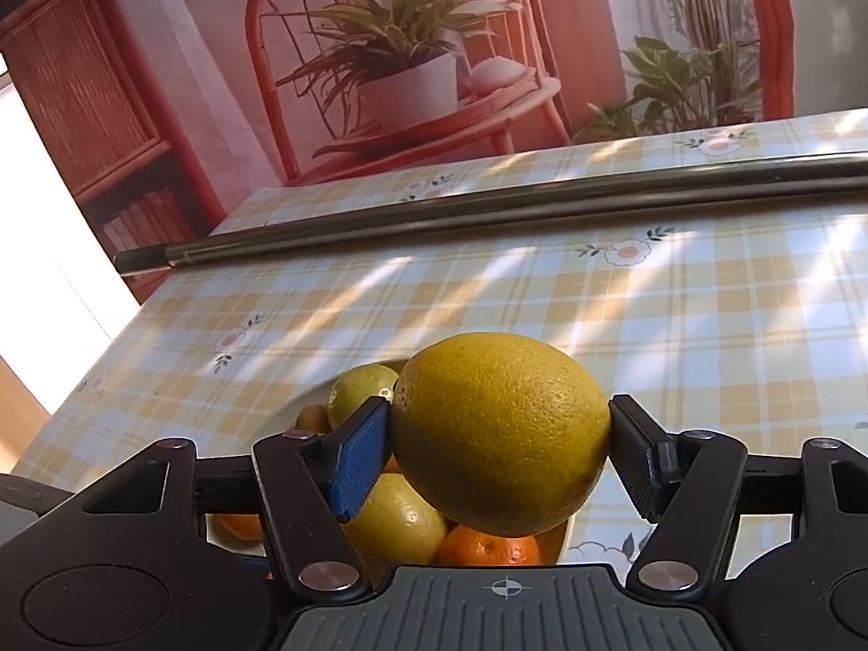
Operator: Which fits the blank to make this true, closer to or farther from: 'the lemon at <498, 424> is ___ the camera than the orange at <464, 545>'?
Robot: closer to
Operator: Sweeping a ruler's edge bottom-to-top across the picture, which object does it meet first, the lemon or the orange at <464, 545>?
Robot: the orange
